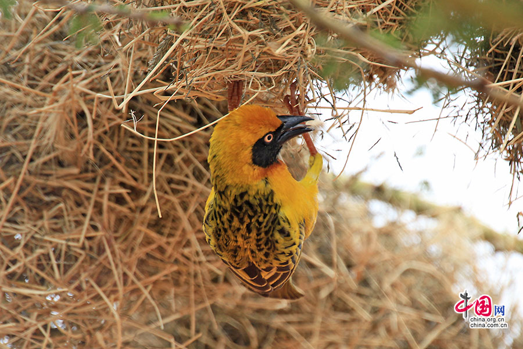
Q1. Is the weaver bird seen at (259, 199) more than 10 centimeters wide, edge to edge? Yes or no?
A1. no

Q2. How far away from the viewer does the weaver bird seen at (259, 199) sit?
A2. 381 millimeters

